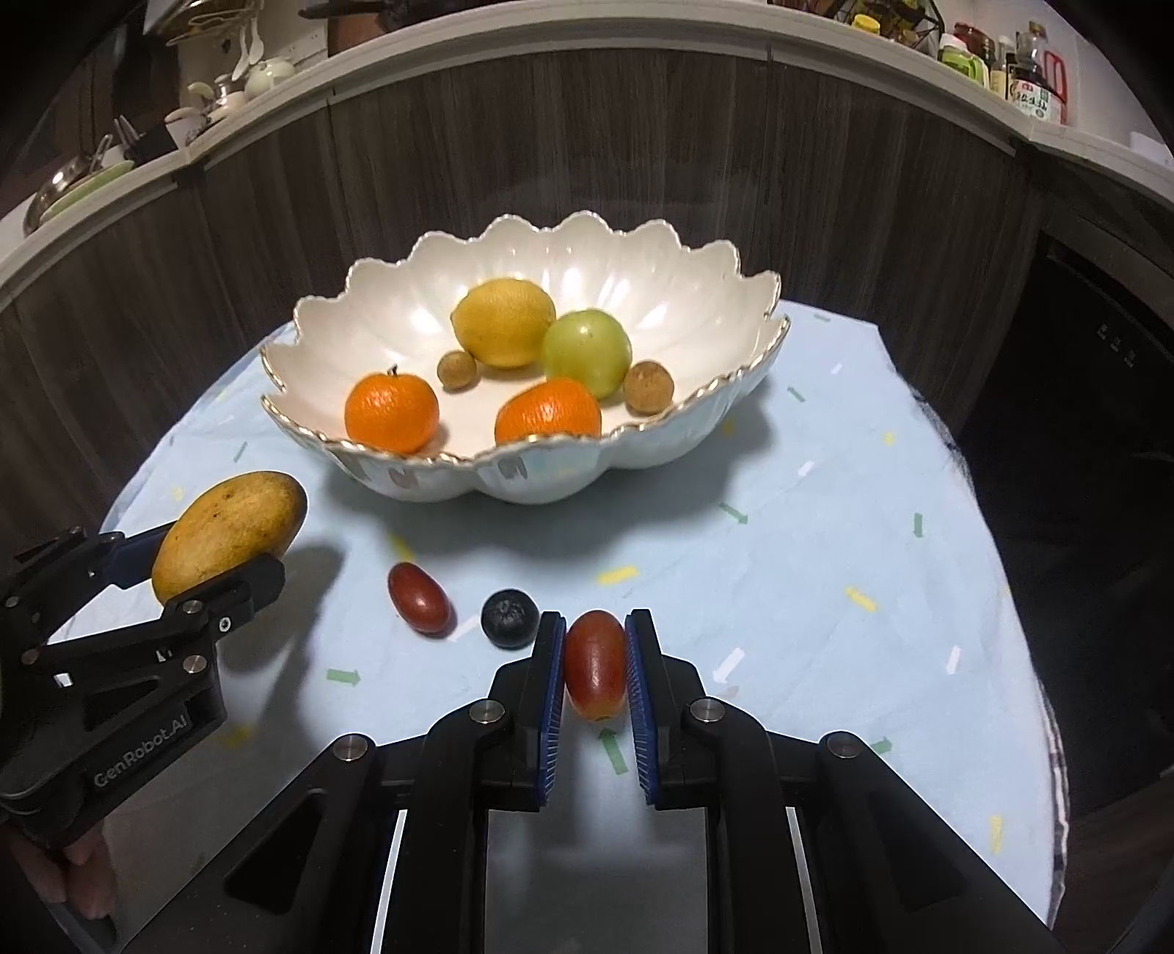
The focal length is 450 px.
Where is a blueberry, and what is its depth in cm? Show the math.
Location: (507, 614)
Edges: (509, 589), (509, 649)
Size in pixels = 649 - 589 = 60 px
Actual size ≈ 2.1 cm
Distance from the camera = focal length × actual size / size in pixels = 450 × 2.1 / 60 = 15.8 cm
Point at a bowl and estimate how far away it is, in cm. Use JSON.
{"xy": [687, 306], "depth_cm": 27.3}
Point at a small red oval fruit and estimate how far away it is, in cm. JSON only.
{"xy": [417, 597], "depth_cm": 15.3}
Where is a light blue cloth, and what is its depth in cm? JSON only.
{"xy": [776, 544], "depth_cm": 17.9}
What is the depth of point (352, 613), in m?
0.162
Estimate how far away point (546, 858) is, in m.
0.104
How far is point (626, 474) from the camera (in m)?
0.209
